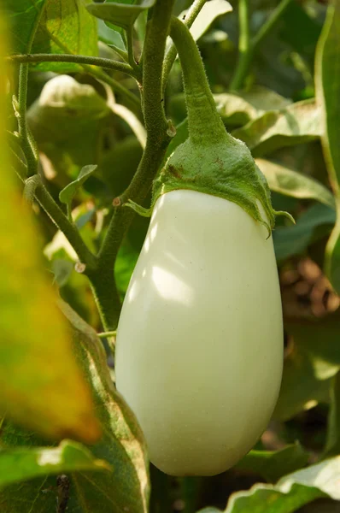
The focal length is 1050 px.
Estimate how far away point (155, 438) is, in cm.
48.1
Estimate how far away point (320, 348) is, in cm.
74.6
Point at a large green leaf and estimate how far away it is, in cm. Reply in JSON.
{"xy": [282, 128], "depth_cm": 61.1}
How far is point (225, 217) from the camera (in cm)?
47.1
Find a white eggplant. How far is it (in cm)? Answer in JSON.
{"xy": [202, 333], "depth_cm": 45.9}
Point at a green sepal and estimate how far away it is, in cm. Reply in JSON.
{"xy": [211, 147], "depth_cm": 48.5}
